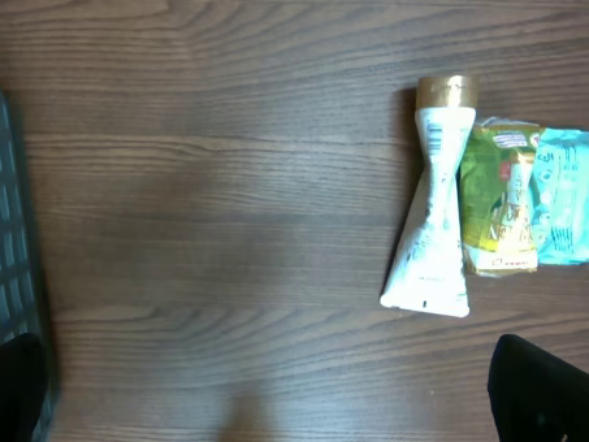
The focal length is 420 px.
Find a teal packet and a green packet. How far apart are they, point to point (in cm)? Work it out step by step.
Teal packet: at (575, 167), depth ≈ 36.9 cm
Green packet: at (499, 154), depth ≈ 34.2 cm
Difference across the image ≈ 8.3 cm
Depth difference = 36.9 - 34.2 = 2.7 cm
Total distance = √(difference across the image² + depth difference²) = √(8.3² + 2.7²) = 8.7 cm
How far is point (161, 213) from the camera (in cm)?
40.0
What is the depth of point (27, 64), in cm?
38.9
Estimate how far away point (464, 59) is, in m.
0.390
